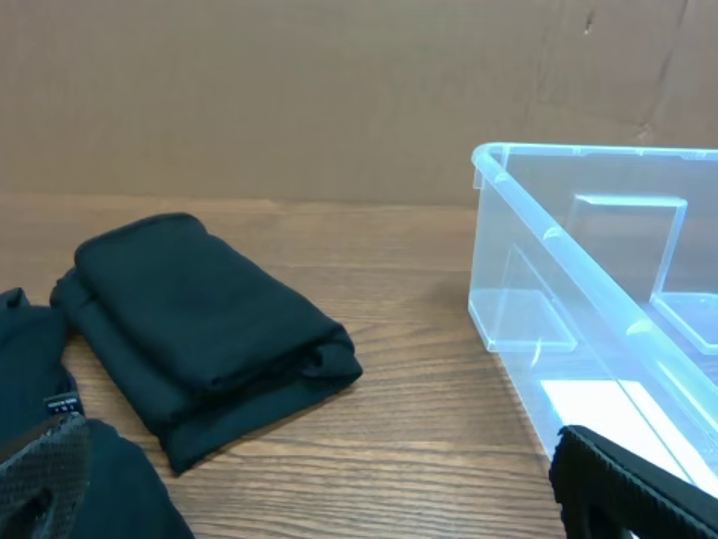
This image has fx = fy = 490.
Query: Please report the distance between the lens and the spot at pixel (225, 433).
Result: 279 mm from the camera.
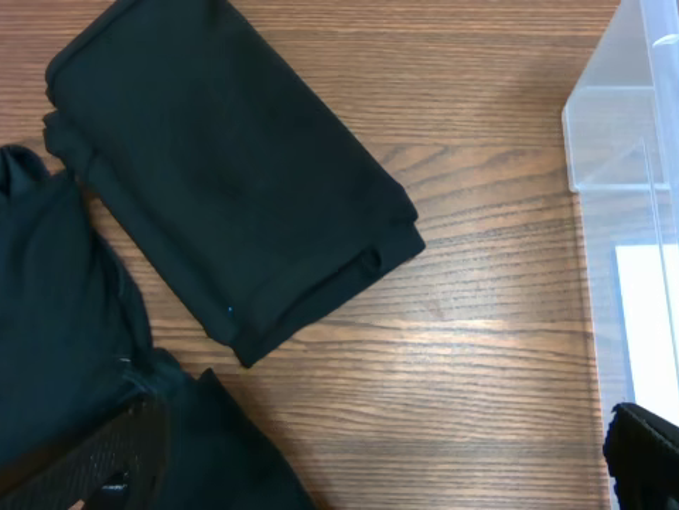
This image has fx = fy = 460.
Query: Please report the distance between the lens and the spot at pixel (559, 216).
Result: 298 mm from the camera.
